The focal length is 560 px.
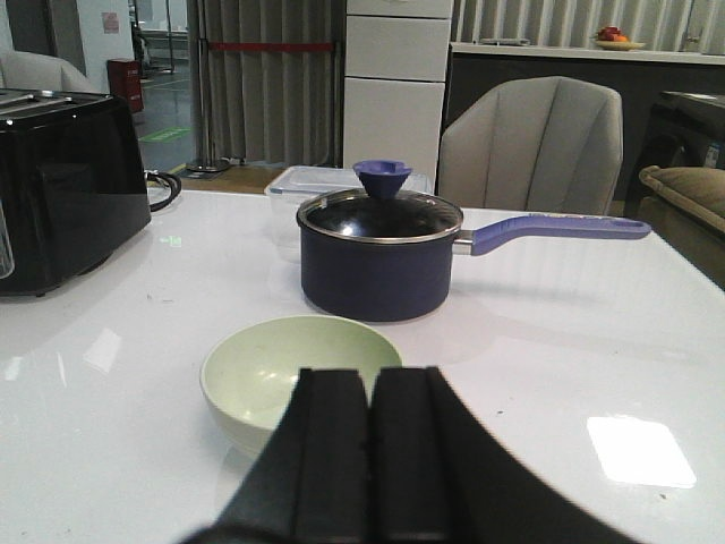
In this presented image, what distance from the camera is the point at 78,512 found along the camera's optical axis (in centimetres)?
32.6

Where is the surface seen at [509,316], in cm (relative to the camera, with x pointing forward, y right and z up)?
(57.2, 15.4, -5.9)

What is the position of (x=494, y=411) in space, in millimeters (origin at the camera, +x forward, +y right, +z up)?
(427, 103, -117)

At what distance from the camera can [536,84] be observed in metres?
1.592

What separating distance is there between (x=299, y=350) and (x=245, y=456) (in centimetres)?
9.7

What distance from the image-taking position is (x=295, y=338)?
44.6 centimetres

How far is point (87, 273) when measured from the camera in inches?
24.61

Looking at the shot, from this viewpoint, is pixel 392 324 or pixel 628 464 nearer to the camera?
pixel 628 464

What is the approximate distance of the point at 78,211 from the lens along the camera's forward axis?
0.592 metres

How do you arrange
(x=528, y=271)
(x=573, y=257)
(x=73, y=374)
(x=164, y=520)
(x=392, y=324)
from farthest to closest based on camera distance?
(x=573, y=257) > (x=528, y=271) > (x=392, y=324) > (x=73, y=374) > (x=164, y=520)

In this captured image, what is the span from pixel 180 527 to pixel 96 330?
257 millimetres

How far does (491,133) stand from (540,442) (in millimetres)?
1344

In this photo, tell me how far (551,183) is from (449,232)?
3.780 ft

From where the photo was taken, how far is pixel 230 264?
66.9 cm

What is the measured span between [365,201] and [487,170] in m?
1.140

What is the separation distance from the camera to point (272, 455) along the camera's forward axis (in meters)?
0.087

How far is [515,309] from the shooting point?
1.923 ft

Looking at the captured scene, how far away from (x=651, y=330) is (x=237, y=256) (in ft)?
1.532

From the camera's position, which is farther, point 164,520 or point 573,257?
point 573,257

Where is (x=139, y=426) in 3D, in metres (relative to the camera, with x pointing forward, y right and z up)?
(0.397, -0.155, -0.119)

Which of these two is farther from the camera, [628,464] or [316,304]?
[316,304]

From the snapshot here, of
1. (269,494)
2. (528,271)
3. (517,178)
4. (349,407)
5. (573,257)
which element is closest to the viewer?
(269,494)

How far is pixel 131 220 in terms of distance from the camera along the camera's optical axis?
2.296 ft
